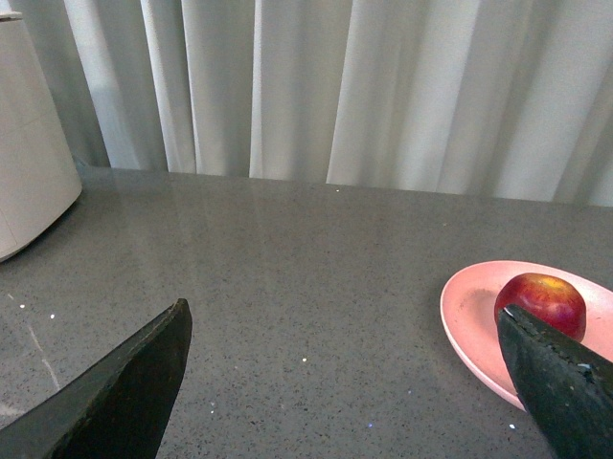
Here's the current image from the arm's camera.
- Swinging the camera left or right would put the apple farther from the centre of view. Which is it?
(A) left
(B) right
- (A) left
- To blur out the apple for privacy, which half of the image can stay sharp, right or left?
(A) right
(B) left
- (B) left
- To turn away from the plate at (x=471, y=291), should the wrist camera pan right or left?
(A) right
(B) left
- (B) left
